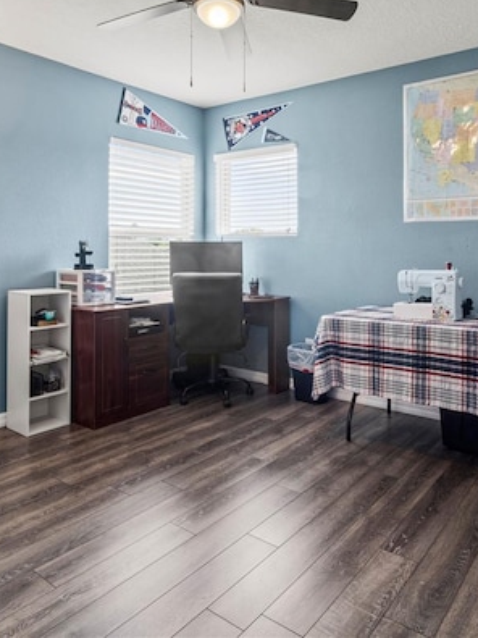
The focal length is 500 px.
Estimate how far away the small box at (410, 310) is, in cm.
299.5
